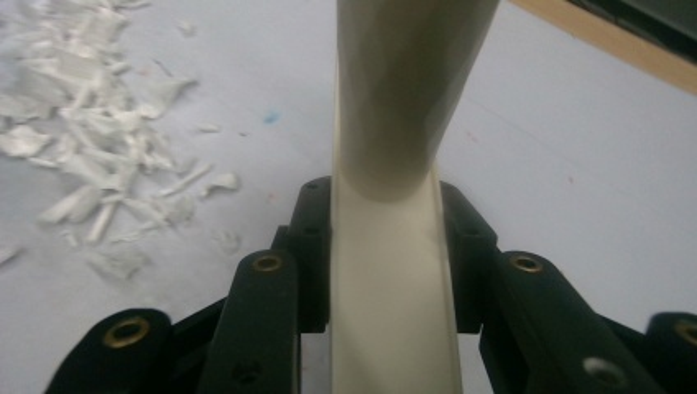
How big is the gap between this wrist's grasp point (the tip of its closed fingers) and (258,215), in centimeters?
10.5

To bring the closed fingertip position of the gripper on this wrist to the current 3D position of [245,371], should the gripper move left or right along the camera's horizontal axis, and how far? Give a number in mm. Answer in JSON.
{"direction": "left", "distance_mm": 23}

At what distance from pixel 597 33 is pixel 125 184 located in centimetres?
42.1

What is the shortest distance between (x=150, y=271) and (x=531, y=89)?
297mm

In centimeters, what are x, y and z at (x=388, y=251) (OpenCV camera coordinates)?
(0.9, 1.3, 8.3)

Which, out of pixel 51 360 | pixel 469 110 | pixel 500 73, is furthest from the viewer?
pixel 500 73

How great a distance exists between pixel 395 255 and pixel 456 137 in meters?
0.187

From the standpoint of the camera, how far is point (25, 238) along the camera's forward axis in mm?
176

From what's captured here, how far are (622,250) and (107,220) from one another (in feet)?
0.988

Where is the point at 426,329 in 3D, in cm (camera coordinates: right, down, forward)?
(1.6, 2.7, 7.3)

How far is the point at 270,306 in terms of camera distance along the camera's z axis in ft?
0.199

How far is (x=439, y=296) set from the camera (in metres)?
0.077

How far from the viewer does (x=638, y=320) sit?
20.1 centimetres

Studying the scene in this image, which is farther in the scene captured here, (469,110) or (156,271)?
(469,110)

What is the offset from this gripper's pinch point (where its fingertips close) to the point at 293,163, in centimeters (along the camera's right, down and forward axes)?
(-4.2, -2.7, 10.7)

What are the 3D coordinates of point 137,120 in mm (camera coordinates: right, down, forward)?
(-130, -47, 219)

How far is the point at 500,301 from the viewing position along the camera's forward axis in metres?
0.068

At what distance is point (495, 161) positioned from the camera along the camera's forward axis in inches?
9.60

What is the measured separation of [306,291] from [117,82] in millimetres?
229

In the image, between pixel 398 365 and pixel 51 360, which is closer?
pixel 398 365

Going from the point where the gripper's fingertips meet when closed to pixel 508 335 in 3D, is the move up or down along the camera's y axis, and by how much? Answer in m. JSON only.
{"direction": "down", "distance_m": 0.019}

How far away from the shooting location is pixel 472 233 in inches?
3.20

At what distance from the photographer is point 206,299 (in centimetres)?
17.3

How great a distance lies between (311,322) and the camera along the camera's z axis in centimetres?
7.8

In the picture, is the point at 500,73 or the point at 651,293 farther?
the point at 500,73

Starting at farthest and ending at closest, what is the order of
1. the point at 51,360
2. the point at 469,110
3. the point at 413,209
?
the point at 469,110
the point at 51,360
the point at 413,209

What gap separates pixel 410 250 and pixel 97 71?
0.252 m
